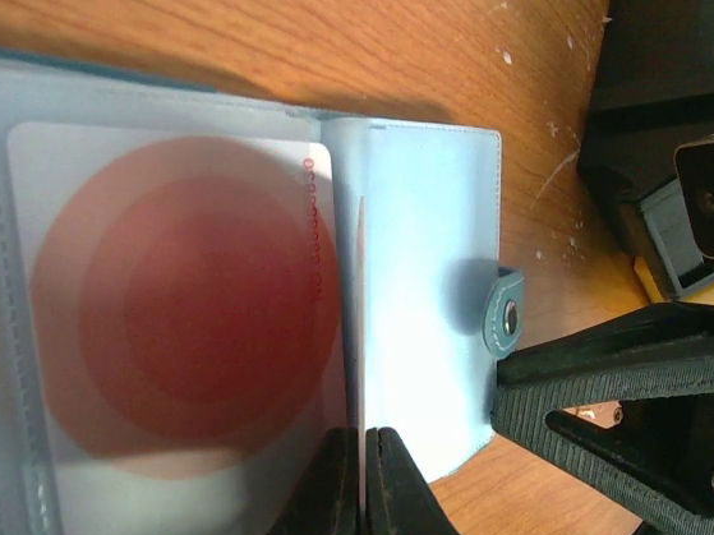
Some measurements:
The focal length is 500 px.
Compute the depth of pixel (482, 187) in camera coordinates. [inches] The camera is 5.6 in from pixel (482, 187).
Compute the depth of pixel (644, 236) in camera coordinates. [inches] The camera is 9.1 in from pixel (644, 236).
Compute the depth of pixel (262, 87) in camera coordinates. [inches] The camera is 4.1 in from pixel (262, 87).
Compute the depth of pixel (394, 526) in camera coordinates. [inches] The camera is 2.3 in from pixel (394, 526).
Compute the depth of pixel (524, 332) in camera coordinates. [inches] The camera is 8.1 in from pixel (524, 332).
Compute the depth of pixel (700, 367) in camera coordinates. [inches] The camera is 5.3 in from pixel (700, 367).
